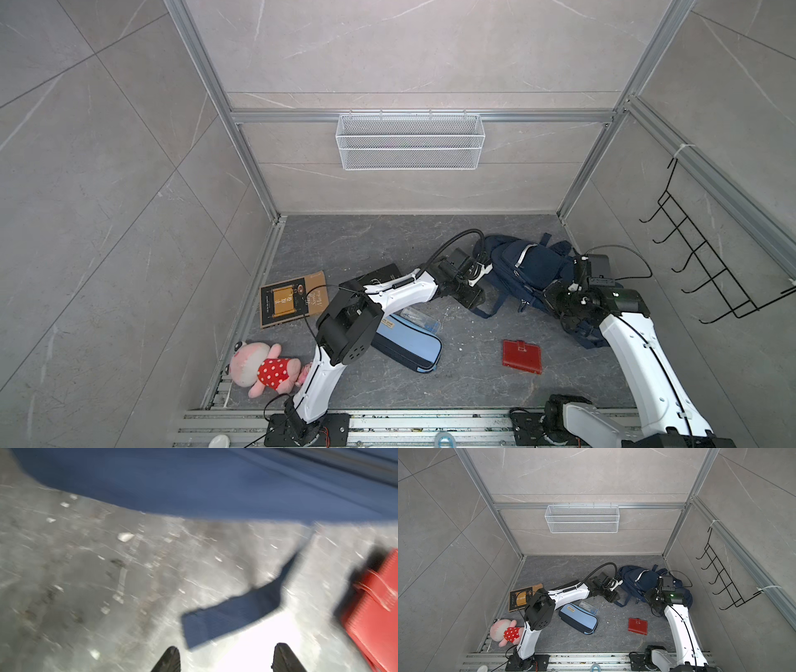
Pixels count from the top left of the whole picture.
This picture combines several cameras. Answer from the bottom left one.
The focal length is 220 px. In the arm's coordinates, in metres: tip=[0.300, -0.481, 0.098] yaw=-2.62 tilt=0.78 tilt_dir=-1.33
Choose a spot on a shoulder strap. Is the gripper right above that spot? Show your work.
Shoulder strap: at (233, 618)
Spot straight below the gripper: (200, 638)
Error right in the picture ≈ 0.026 m
Error up in the picture ≈ 0.014 m
Picture right, in the arm's axes = (cos(yaw), sin(yaw)) = (cos(-2.62), sin(-2.62)) = (-0.867, -0.498)
Picture up, in the arm's axes = (-sin(yaw), cos(yaw)) = (0.498, -0.867)
Move = error right × picture right + error up × picture up = 0.026 × (-0.867, -0.498) + 0.014 × (0.498, -0.867) = (-0.016, -0.025) m
New position = tip + move = (0.300, -0.481) + (-0.016, -0.025) = (0.284, -0.506) m
Length of the move = √((-0.016)² + (-0.025)²) = 0.030 m
Lined up (within 0.02 m)? 0.030 ≥ 0.02, so no
